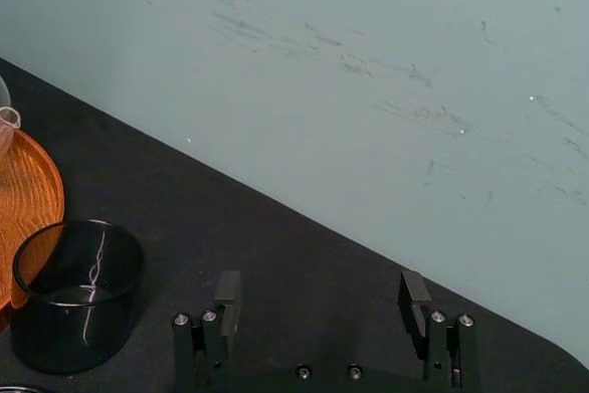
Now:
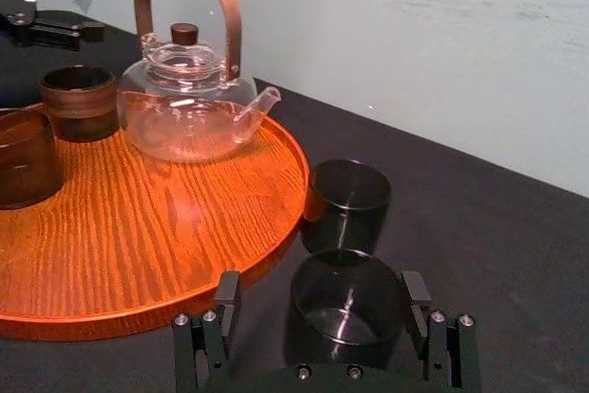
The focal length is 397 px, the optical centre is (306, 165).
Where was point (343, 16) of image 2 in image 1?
[160, 30]
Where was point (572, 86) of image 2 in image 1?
[387, 148]
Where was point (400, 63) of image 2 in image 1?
[221, 96]
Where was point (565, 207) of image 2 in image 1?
[371, 273]
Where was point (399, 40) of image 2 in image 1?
[221, 70]
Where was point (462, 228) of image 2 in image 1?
[253, 304]
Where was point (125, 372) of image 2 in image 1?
out of view
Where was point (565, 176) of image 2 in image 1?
[377, 237]
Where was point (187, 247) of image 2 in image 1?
out of view
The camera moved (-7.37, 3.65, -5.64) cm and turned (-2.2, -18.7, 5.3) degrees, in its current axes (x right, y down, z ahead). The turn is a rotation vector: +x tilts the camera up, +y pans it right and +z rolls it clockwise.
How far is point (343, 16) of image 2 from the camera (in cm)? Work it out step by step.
Same point in image 1: (160, 30)
Lens distortion: small
With the camera's turn undone = (160, 30) rotated by (2.2, 18.7, -5.3) degrees = (283, 30)
Disparity in x = 283 - 343 = -60 px
Pixels from centre = 283 - 306 = -23 px
Depth = (focal length * move right - pixels from centre * move ahead) / disparity = (397 * (-7.37) - (-23) * (-5.64)) / (-60) = (-2925.89 - 129.72) / (-60) = -3055.61 / (-60) = 50.9 cm
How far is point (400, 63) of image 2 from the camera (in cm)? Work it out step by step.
Same point in image 1: (221, 96)
Lens distortion: small
With the camera's turn undone = (221, 96) rotated by (2.2, 18.7, -5.3) degrees = (345, 84)
Disparity in x = 345 - 400 = -55 px
Pixels from centre = 345 - 306 = 39 px
Depth = (focal length * move right - pixels from centre * move ahead) / disparity = (397 * (-7.37) - 39 * (-5.64)) / (-55) = (-2925.89 - (-219.96)) / (-55) = -2705.93 / (-55) = 49.2 cm
